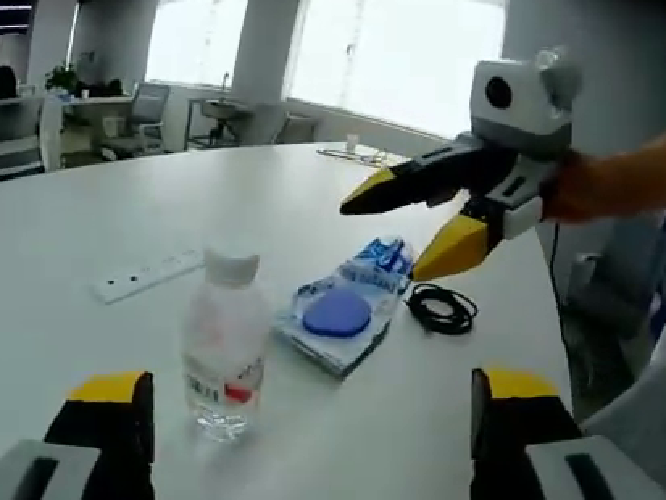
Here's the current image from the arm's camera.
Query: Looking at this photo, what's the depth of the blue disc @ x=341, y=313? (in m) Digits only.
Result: 0.423
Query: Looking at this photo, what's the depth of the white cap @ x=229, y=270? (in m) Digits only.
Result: 0.182
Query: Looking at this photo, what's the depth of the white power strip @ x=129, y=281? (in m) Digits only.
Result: 0.407
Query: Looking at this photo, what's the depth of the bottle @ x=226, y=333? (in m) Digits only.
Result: 0.191
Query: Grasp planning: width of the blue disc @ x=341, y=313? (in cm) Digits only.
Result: 8.7
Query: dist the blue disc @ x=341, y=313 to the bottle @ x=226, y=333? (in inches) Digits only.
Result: 9.9
